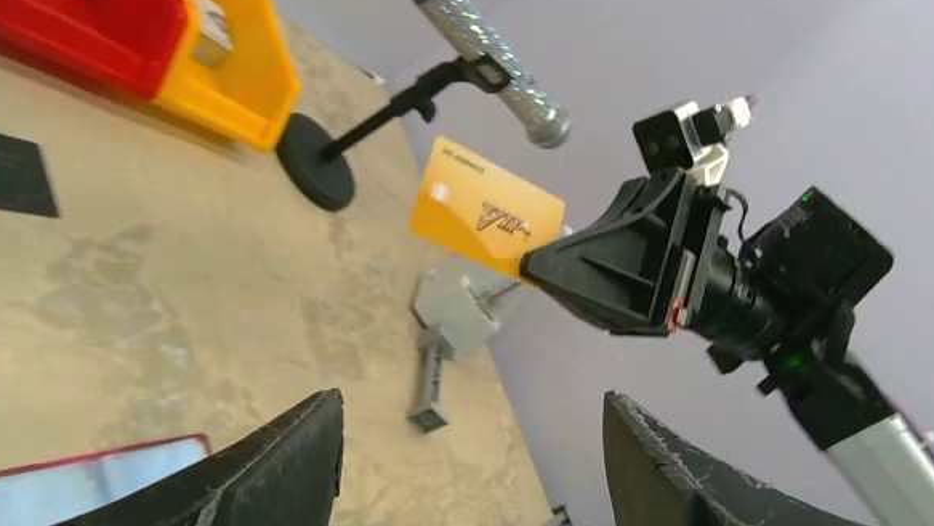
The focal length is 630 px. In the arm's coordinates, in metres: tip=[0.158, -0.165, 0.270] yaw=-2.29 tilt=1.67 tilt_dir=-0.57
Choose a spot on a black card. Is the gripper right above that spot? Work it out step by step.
Black card: pixel (16, 185)
Where the gripper would land: below the image
Gap right in the image: about -0.100 m
Gap up in the image: about 0.227 m
Image right, in the arm's axes = (cos(yaw), sin(yaw)) = (cos(-2.29), sin(-2.29)) = (-0.659, -0.752)
Image up, in the arm's axes = (-sin(yaw), cos(yaw)) = (0.752, -0.659)
Move = gap right * image right + gap up * image up = -0.100 * (-0.659, -0.752) + 0.227 * (0.752, -0.659) = (0.237, -0.074) m
Goal = tip + move = (0.158, -0.165) + (0.237, -0.074) = (0.395, -0.239) m
Distance to move = sqrt(0.237^2 + (-0.074)^2) = 0.248 m
Lined up (within 0.02 m)? 0.248 >= 0.02, so no
